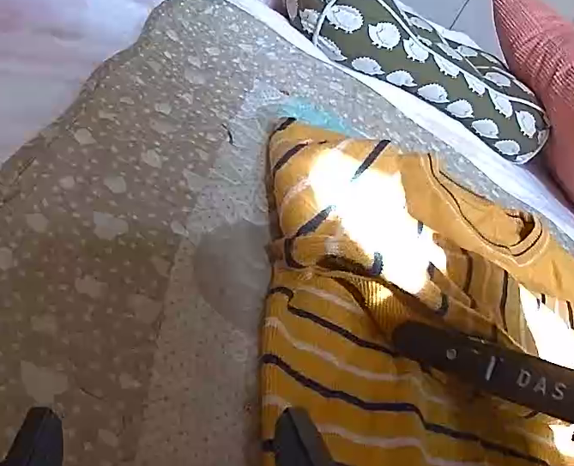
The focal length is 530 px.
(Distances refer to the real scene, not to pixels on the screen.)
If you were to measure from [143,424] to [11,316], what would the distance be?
0.064 meters

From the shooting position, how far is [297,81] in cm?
46.3

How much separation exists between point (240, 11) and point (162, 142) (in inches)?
9.99

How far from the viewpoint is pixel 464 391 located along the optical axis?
283 millimetres

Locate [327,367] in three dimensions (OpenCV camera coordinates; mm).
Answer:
(20, 61, 239)

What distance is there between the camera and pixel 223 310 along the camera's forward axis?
0.241 meters

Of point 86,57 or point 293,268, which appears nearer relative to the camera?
point 293,268

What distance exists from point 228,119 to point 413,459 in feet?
0.842

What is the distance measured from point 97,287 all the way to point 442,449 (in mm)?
184

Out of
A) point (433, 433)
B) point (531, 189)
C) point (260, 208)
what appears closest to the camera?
point (433, 433)

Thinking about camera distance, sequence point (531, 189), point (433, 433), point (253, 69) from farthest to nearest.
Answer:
point (531, 189) > point (253, 69) > point (433, 433)

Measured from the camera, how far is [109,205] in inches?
9.73

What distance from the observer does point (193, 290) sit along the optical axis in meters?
0.241

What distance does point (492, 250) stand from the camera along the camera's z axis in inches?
17.06

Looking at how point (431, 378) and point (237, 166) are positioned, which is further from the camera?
point (237, 166)

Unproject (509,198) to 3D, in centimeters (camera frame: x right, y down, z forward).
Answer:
(26.1, -4.3, 57.7)

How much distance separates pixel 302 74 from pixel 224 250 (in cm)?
26.6

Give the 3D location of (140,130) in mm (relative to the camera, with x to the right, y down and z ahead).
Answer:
(-84, -61, 298)

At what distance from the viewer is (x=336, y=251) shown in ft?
0.891

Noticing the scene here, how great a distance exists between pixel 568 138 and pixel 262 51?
45.6 cm

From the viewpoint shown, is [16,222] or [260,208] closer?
[16,222]

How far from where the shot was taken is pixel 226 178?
312 millimetres

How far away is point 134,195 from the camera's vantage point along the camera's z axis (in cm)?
26.1
